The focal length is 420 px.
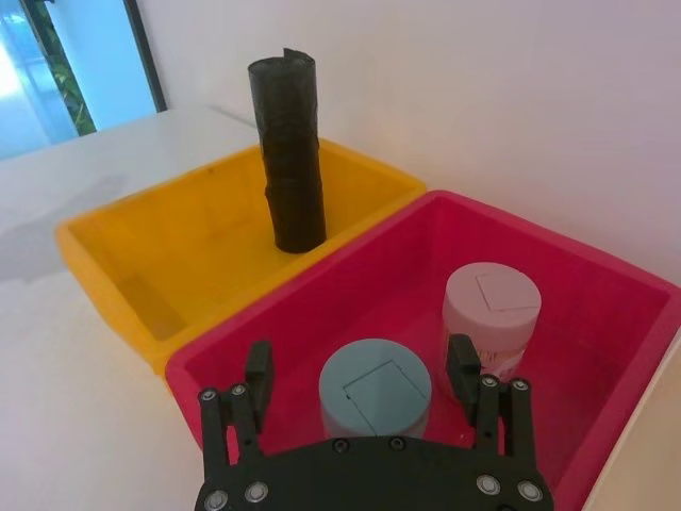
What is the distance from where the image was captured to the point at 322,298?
0.277 m

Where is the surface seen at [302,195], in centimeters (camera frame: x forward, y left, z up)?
(34.7, 3.1, 4.9)

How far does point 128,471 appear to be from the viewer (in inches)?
9.58

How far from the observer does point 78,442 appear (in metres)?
0.258

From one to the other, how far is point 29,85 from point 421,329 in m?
2.499

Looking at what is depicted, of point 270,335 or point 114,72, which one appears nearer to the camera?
point 270,335

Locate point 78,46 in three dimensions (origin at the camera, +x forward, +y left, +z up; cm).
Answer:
(121.3, 76.7, 60.9)

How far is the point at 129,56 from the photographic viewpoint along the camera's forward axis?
0.898 metres

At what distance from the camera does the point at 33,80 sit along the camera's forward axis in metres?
2.045

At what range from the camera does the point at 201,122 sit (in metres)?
0.640

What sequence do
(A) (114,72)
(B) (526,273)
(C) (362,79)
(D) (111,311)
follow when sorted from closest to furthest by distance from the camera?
(D) (111,311)
(B) (526,273)
(C) (362,79)
(A) (114,72)

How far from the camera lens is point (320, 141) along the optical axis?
1.362 ft

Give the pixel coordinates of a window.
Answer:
(64, 63)

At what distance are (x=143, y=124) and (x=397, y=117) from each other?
0.435 m

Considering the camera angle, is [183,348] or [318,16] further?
[318,16]

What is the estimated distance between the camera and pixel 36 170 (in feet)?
1.785

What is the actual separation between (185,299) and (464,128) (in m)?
0.282

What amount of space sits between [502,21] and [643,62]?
98mm
